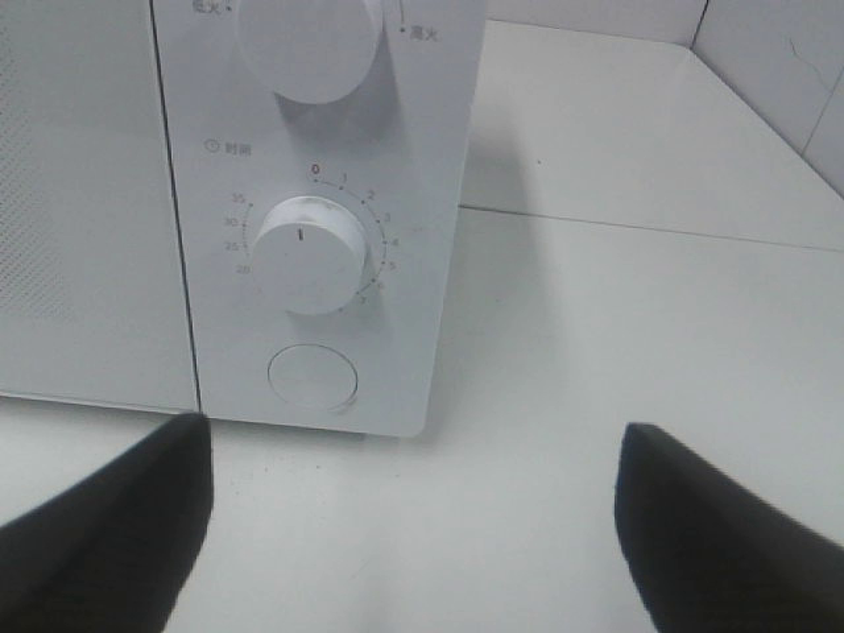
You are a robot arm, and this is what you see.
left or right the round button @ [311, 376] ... left
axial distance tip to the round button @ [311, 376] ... 128 mm
